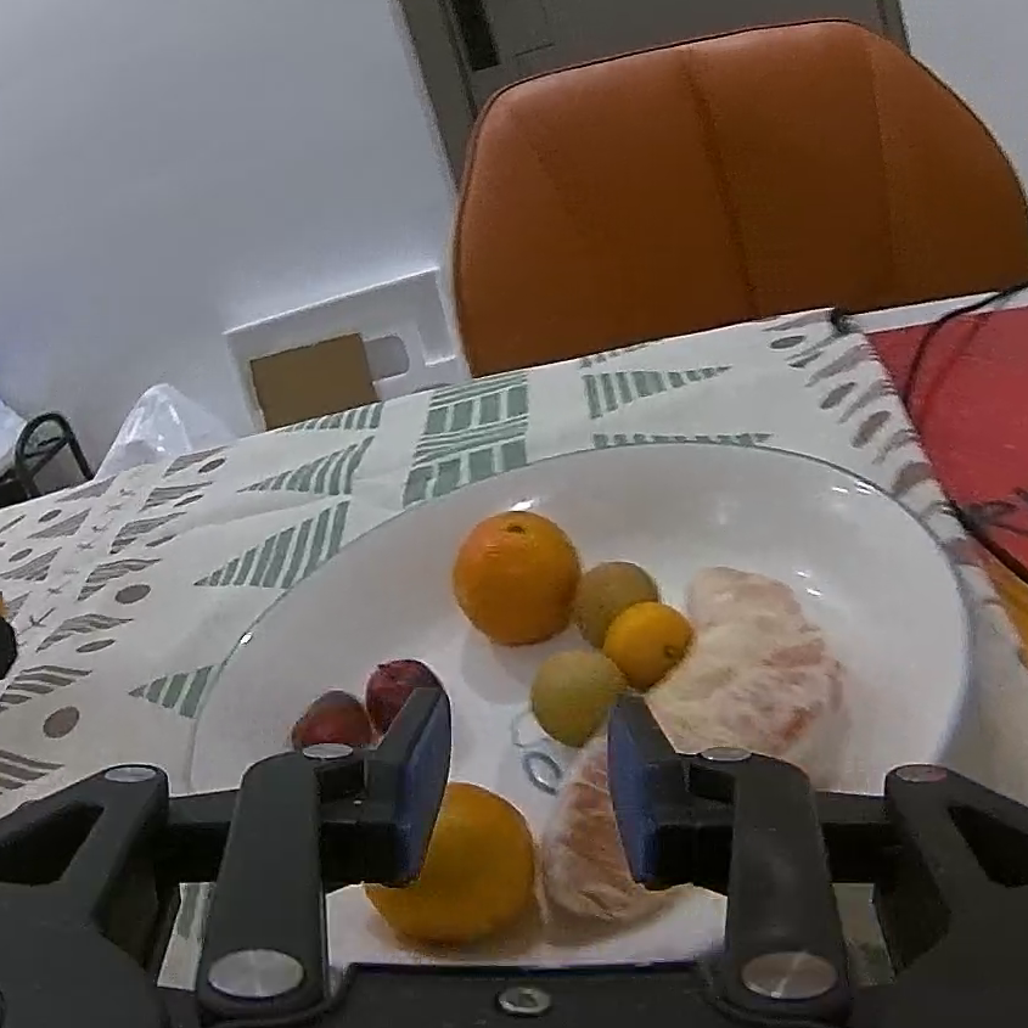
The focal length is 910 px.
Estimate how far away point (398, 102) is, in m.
1.553
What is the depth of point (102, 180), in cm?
163.3
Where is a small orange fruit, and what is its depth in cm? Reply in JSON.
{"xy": [515, 573], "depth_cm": 27.6}
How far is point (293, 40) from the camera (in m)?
1.500
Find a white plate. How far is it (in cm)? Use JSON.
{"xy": [874, 578], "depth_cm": 23.2}
